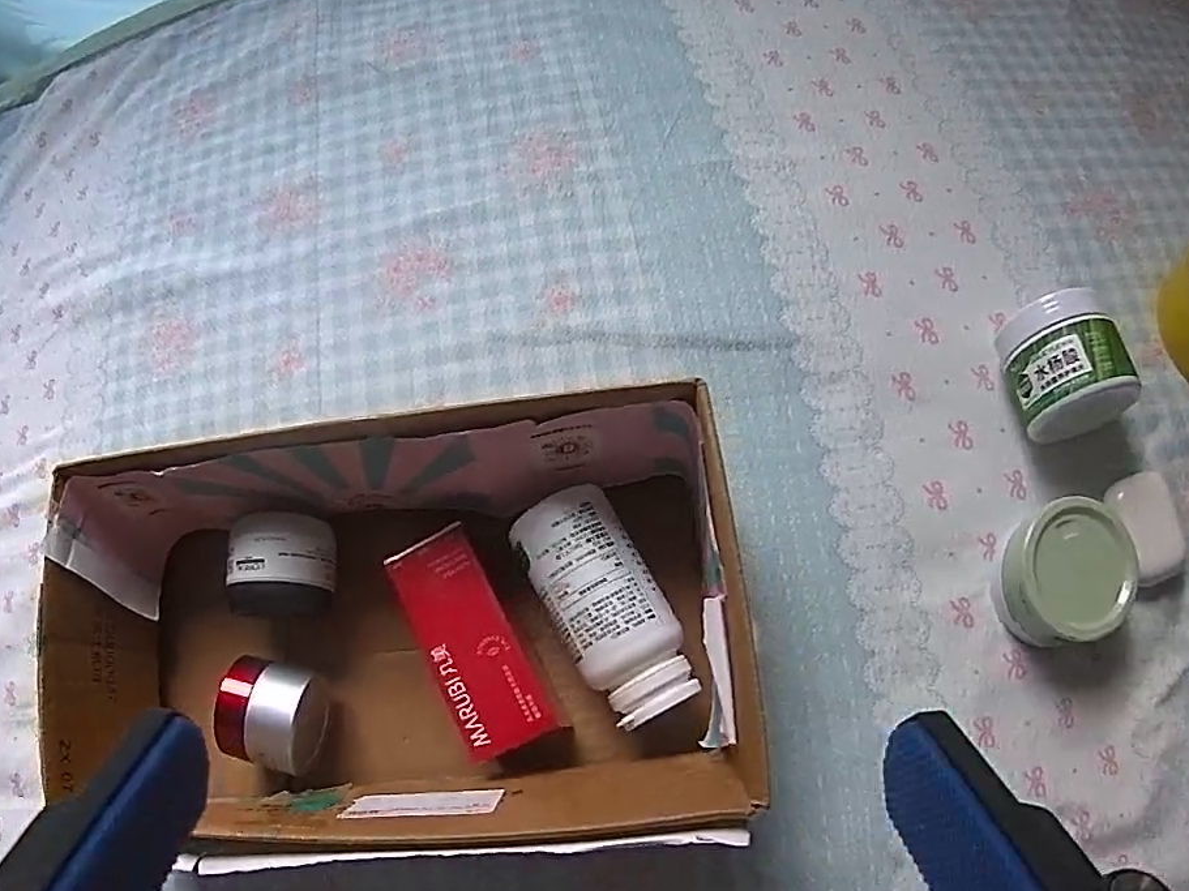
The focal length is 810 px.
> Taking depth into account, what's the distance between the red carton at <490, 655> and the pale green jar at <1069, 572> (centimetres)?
around 27.0 cm
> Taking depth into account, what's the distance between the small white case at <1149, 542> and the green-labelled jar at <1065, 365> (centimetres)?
around 10.7 cm
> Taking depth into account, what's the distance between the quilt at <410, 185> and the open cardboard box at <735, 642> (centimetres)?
around 34.8 cm
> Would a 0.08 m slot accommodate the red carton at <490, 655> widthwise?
yes
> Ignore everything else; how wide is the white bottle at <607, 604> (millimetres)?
around 47 mm
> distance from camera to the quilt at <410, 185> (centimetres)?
around 47.3 cm
